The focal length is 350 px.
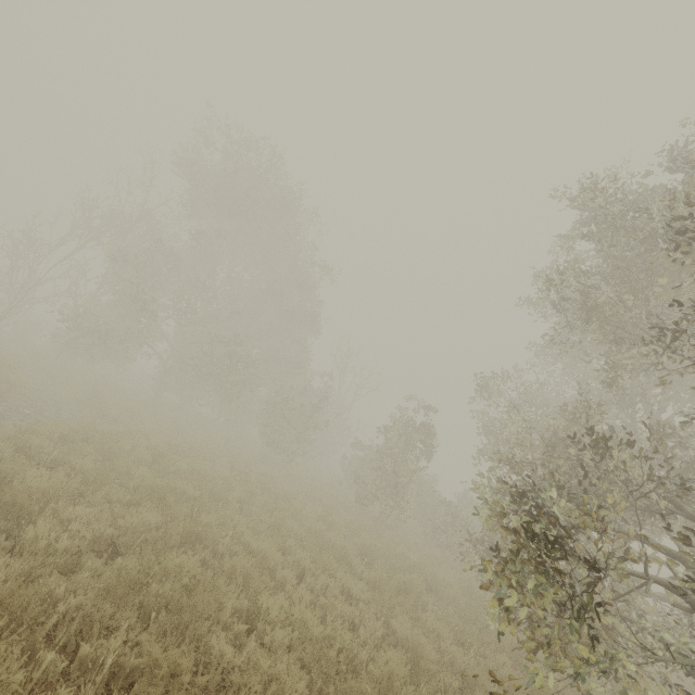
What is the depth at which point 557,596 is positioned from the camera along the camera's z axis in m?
4.18

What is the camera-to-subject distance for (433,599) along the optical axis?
948 cm

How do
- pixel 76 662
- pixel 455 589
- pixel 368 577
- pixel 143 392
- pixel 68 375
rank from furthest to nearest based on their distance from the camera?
pixel 143 392 → pixel 68 375 → pixel 455 589 → pixel 368 577 → pixel 76 662

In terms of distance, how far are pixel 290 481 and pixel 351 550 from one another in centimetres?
744

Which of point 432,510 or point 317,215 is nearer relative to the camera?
point 432,510

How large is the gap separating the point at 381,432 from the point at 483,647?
36.4ft

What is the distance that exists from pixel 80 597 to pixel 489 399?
582 inches

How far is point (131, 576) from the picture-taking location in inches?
166

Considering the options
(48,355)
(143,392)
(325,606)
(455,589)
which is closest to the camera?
(325,606)

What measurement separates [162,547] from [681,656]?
7.57m

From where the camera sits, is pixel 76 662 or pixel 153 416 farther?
pixel 153 416

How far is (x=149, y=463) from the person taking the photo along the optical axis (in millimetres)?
9664

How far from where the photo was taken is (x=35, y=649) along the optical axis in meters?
3.36

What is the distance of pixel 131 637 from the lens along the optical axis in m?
3.75

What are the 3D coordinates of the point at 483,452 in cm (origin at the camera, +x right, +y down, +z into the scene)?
(626, 481, 1595)

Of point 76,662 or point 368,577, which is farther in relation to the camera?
point 368,577

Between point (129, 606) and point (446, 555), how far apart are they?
1363 cm

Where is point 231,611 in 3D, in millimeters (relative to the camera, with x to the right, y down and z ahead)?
(-1756, 4016, 5277)

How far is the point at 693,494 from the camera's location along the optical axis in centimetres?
784

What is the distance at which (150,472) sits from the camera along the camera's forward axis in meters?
9.05

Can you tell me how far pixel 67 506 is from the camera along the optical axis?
593 centimetres

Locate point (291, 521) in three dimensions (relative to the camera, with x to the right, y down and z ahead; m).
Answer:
(-1.53, 4.77, 9.51)

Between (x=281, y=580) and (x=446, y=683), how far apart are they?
10.5ft
